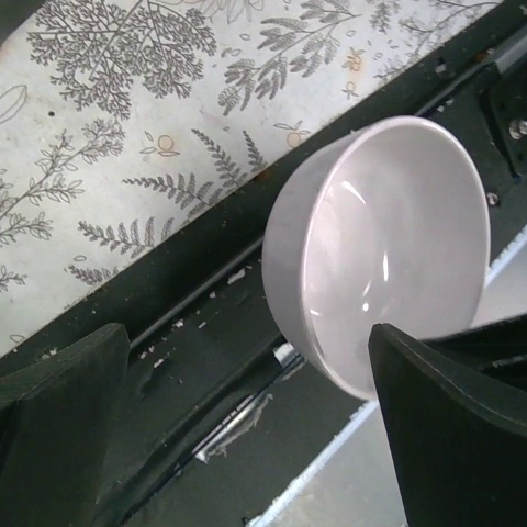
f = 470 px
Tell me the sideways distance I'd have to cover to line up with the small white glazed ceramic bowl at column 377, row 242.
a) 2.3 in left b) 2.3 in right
b

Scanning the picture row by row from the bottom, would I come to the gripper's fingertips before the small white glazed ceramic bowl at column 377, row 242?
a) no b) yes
b

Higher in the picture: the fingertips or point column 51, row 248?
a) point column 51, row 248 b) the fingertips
a

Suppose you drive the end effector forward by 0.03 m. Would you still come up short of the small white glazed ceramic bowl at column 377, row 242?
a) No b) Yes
b

